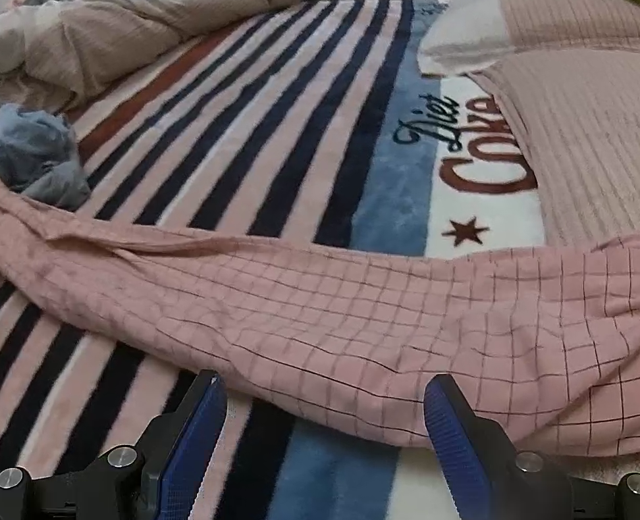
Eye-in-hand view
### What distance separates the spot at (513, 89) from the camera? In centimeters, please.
approximately 43.7 cm

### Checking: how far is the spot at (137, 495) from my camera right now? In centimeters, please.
approximately 6.6 cm

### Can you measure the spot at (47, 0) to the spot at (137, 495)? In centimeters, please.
approximately 102.6 cm

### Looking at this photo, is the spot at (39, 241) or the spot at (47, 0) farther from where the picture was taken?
the spot at (47, 0)

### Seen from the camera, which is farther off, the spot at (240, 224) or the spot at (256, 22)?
the spot at (256, 22)

